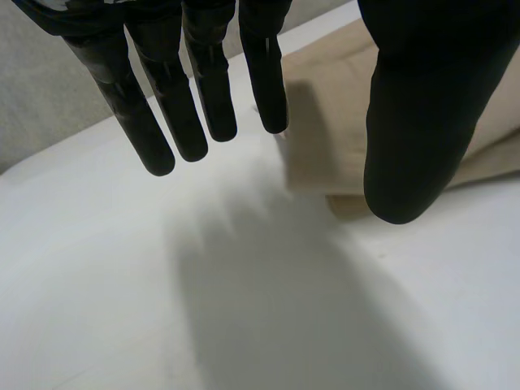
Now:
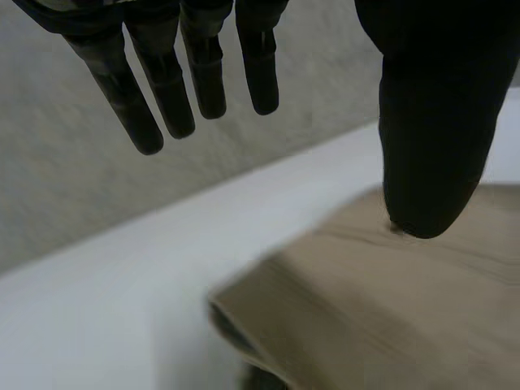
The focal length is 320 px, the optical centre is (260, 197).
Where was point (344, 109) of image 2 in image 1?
out of view
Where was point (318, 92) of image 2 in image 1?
out of view
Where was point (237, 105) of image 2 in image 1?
out of view
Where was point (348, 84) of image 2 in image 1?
out of view
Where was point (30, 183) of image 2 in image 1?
[68, 46]
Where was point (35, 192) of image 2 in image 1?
[74, 56]
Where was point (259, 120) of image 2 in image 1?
out of view
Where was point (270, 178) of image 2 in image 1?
[307, 33]
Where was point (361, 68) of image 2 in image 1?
out of view
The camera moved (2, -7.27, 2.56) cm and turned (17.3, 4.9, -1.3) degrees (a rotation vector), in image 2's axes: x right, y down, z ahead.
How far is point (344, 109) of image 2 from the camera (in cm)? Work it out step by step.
In image 1: out of view, so can't triangulate
Depth by eye ≈ 73.8 cm
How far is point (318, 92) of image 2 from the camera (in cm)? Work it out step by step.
In image 1: out of view, so can't triangulate
Depth by eye ≈ 70.2 cm
